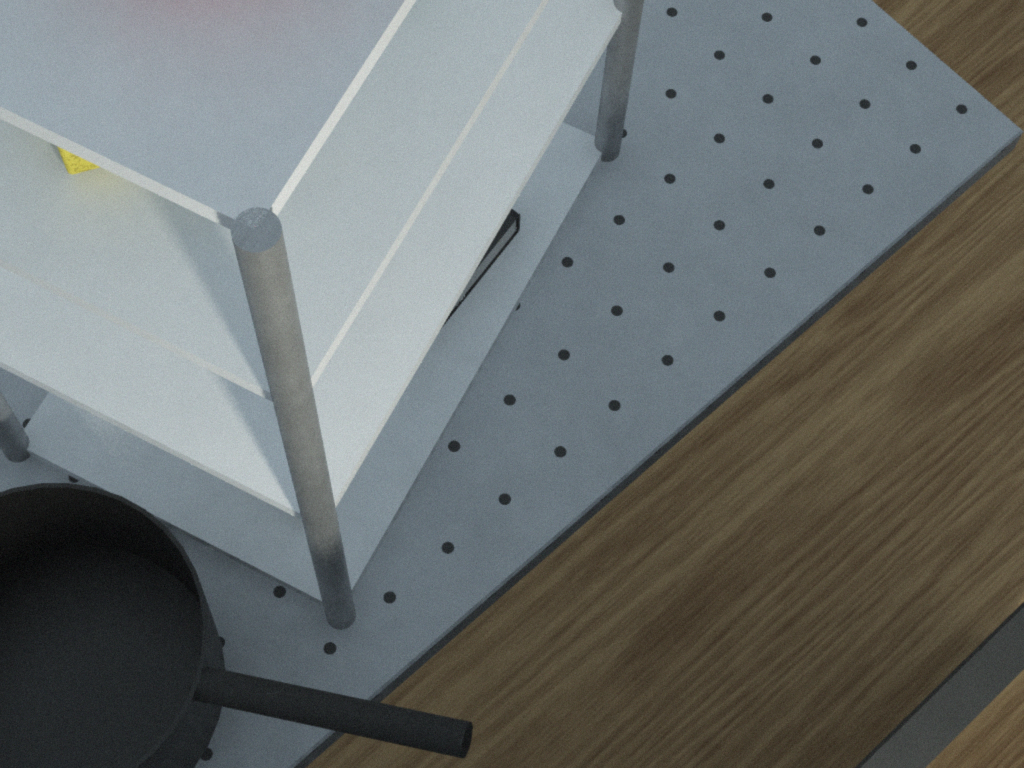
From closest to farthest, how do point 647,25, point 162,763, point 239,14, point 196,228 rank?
point 239,14 < point 196,228 < point 162,763 < point 647,25

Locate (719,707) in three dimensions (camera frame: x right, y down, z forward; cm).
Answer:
(23.3, 36.3, 202.9)

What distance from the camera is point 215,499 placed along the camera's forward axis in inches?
48.65

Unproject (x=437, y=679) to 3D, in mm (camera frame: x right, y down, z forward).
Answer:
(-84, 332, 2033)

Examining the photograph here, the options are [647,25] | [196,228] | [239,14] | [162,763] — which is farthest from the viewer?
[647,25]

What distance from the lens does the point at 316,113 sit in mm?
730

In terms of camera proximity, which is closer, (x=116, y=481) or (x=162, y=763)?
(x=162, y=763)

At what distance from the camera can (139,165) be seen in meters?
0.719

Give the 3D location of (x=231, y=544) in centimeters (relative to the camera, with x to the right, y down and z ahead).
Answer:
(-19.0, 10.9, 122.4)

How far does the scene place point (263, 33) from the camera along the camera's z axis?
29.30 inches

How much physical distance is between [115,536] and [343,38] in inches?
21.80

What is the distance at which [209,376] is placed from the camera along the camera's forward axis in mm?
1075

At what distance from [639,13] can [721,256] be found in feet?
0.718

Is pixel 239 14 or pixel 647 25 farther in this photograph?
pixel 647 25

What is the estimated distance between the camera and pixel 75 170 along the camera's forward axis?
3.006 feet

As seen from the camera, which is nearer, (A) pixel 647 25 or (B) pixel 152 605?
(B) pixel 152 605

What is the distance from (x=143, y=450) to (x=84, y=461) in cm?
4.1

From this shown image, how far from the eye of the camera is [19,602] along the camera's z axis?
1.212 meters

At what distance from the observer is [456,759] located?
199.8cm

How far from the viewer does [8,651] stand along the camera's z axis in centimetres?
119.8

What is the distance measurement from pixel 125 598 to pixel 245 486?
212mm

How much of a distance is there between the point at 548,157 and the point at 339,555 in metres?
0.404

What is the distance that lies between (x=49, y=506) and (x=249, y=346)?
332mm
